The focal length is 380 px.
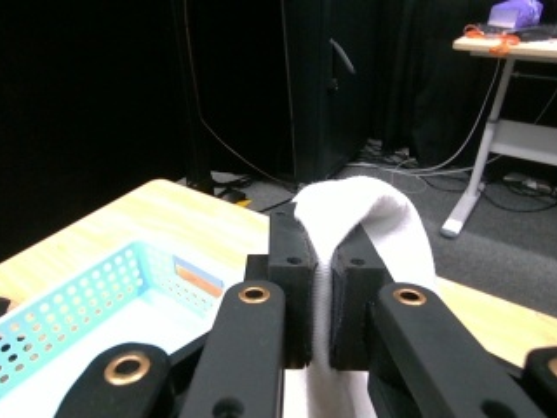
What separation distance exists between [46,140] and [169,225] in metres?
0.795

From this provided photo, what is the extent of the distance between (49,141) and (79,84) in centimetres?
20.5

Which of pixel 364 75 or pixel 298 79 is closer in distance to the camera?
pixel 298 79

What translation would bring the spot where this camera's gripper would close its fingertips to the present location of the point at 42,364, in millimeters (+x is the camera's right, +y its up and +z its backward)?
(-260, -160, -287)

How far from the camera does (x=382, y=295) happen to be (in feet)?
0.233

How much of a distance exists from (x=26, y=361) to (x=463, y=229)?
160.4 cm

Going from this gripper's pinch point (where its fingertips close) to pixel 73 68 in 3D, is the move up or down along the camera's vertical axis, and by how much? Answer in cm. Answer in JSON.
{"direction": "up", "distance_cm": 44.3}

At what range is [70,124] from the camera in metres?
1.204

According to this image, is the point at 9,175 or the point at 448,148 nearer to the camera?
the point at 9,175

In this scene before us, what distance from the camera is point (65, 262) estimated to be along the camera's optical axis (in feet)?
1.812

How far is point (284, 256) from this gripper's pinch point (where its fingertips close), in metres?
0.033

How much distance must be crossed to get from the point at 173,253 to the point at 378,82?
1.818 m

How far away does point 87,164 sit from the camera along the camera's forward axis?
129.9 cm

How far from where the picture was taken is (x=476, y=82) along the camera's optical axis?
1.711m

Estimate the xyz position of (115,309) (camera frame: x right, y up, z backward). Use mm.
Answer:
(-199, -122, -459)

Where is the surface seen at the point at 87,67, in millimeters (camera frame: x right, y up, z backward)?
(-612, 456, -1203)

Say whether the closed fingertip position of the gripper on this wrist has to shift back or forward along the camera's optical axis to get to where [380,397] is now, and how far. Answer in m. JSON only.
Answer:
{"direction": "back", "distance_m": 0.041}

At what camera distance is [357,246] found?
85 mm

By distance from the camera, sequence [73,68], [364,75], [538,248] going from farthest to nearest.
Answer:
[364,75]
[538,248]
[73,68]

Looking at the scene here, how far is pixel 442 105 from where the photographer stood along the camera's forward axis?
72.44 inches

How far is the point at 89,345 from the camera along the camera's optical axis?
42.2 cm

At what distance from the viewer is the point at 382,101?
2.042m

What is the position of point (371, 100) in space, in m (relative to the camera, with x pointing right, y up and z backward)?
(0.496, 0.581, -2.018)

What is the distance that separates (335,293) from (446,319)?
2.5cm

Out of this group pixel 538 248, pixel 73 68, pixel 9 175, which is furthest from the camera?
pixel 538 248

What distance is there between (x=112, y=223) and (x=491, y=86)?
170.9cm

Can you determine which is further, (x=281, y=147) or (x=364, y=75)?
(x=364, y=75)
